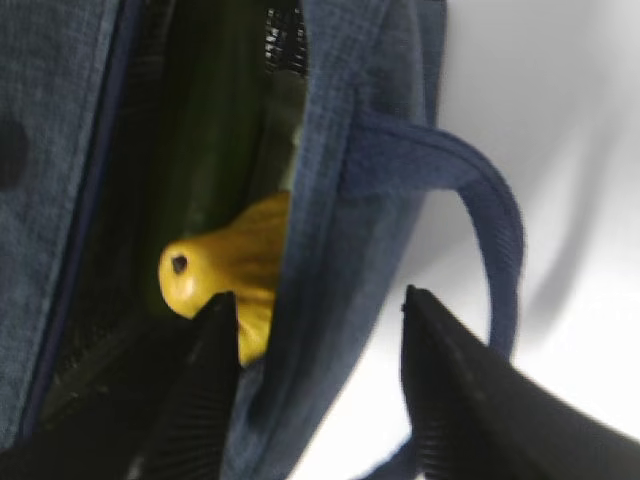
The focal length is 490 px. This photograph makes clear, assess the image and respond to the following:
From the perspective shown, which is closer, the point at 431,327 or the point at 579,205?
the point at 431,327

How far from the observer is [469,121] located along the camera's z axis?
0.796 ft

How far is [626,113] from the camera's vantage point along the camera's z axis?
203 mm

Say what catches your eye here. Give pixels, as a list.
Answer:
- pear (225, 266)
- lunch bag (341, 249)

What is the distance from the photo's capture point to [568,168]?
0.710 feet

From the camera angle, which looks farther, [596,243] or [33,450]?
[596,243]

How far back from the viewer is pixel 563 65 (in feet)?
0.713

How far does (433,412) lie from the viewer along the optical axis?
94 millimetres

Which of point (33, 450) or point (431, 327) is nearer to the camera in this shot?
point (33, 450)

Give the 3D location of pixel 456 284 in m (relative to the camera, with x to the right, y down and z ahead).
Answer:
(0.068, 0.032, 0.249)

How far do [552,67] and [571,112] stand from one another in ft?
0.073

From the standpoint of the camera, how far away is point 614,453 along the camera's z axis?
0.195 ft

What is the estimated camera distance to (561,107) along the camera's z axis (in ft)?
0.714

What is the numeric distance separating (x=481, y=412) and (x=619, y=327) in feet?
0.554

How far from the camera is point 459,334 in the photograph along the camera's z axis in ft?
0.311

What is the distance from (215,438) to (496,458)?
5.7cm

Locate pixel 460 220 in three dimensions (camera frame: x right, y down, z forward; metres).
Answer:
(0.069, -0.001, 0.246)

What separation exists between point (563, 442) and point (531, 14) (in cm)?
21.4
